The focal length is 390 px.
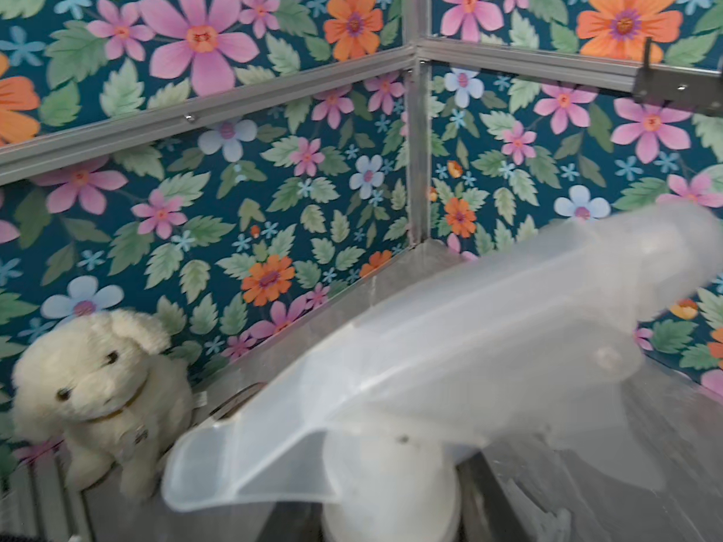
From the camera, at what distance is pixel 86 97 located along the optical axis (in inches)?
17.56

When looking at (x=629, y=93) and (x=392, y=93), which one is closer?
(x=629, y=93)

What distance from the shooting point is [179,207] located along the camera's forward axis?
1.890ft

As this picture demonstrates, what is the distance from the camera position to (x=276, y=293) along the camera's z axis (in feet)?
2.491

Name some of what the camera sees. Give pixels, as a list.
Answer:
- translucent whitish spray nozzle (499, 337)

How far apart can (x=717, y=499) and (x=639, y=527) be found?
0.352 feet

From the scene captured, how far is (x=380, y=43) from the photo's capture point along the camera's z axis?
66.1cm

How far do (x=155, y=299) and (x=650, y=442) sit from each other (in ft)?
2.345

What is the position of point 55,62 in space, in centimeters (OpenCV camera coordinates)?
(-32.3, -20.7, 41.7)

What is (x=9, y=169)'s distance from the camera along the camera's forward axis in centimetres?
41.9

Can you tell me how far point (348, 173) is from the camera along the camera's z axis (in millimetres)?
755

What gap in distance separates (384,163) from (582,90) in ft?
1.251

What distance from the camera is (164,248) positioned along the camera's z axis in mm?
588

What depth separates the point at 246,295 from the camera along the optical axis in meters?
0.716

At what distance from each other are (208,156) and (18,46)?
0.221m

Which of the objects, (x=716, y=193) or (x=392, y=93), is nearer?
(x=716, y=193)

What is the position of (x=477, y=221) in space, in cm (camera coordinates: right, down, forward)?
(24.3, -9.7, 80.1)

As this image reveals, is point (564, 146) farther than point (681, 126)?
Yes
